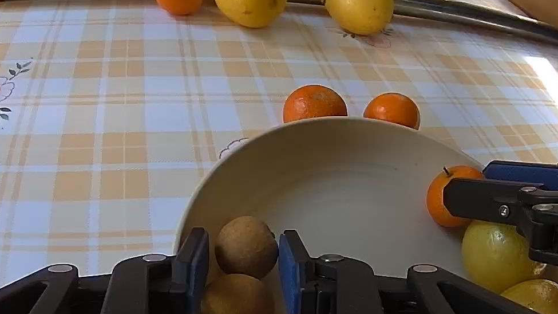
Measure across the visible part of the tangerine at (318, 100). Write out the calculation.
Physical span ≈ 3.4 cm
Edges: (284, 105), (342, 98)
Span in the image = √((342 - 284)² + (105 - 98)²) = 58 px
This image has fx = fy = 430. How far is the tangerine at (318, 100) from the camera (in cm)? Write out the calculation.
Depth = focal length × physical span / span in the image = 430 × 3.4 / 58 = 25.2 cm
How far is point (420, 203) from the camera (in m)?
0.221
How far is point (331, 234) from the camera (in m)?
0.200
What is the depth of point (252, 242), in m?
0.152
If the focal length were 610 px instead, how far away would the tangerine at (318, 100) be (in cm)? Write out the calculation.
Depth = focal length × physical span / span in the image = 610 × 3.4 / 58 = 35.8 cm
